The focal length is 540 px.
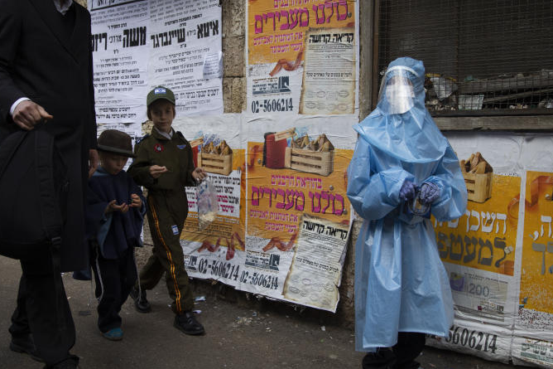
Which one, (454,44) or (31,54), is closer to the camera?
(31,54)

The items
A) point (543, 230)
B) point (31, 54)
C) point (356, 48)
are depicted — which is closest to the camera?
point (31, 54)

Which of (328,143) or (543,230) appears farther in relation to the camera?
(328,143)

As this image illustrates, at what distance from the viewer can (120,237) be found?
10.9 feet

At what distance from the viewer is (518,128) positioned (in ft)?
10.0

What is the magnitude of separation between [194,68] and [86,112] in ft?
6.32

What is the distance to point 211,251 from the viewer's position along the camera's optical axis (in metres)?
4.40

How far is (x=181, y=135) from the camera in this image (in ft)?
12.4

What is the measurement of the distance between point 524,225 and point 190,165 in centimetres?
214

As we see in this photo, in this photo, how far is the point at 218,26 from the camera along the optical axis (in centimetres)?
432

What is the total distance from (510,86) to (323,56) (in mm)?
1216

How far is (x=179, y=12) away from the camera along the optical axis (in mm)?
4618

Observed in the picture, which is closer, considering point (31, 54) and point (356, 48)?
point (31, 54)

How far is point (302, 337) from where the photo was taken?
3.62 m

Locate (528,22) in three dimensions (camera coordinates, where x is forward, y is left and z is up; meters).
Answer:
(3.15, -1.48, 0.95)

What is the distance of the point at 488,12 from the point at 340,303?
2.08 m

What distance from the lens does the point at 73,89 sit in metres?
2.58

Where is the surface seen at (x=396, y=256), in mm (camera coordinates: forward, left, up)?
(2624, -576, -346)

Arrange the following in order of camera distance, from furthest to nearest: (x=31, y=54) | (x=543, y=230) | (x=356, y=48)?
(x=356, y=48), (x=543, y=230), (x=31, y=54)

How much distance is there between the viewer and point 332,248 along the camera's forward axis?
368 cm

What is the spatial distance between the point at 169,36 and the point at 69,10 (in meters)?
2.09

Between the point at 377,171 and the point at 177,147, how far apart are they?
1.56m

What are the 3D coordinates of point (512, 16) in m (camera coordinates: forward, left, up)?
(3.20, -1.41, 1.00)
